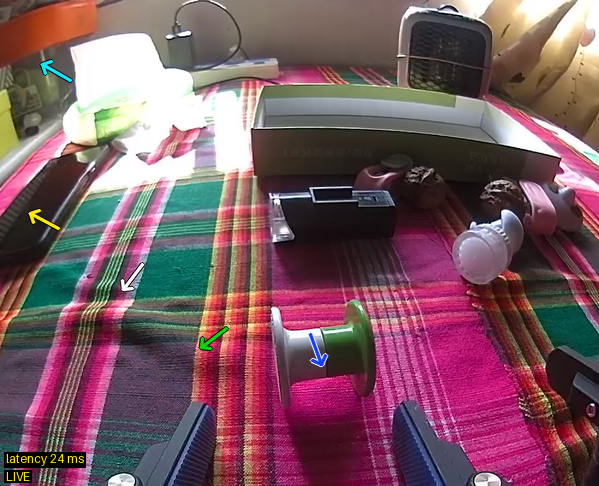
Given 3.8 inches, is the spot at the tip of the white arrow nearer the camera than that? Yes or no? no
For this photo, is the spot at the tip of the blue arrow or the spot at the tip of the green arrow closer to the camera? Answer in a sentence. Of the spot at the tip of the blue arrow and the spot at the tip of the green arrow, nearest the camera position is the spot at the tip of the blue arrow.
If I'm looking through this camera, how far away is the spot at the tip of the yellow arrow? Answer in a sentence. The camera depth at the spot at the tip of the yellow arrow is 8.9 inches.
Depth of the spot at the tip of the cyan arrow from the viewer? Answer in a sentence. The camera is separated from the spot at the tip of the cyan arrow by 18.7 inches.
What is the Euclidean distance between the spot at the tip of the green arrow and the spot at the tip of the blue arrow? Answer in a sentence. distance from the spot at the tip of the green arrow to the spot at the tip of the blue arrow is roughly 2.2 inches
